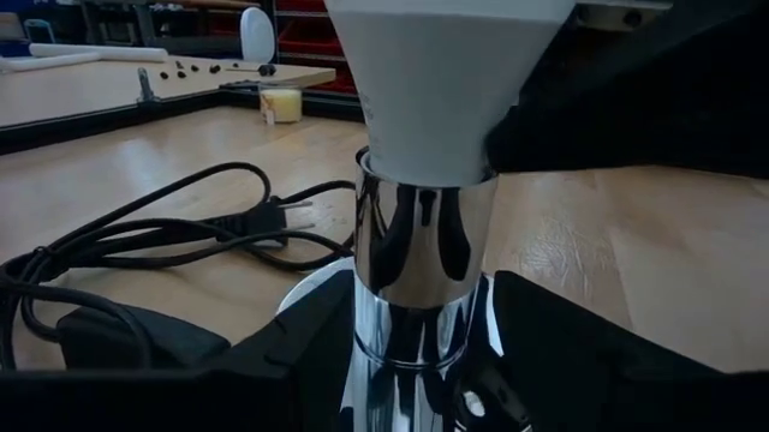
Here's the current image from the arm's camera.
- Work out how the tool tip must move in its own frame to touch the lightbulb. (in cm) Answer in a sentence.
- I'd say 0.1 cm to the right, 6.0 cm up and 1.3 cm back.
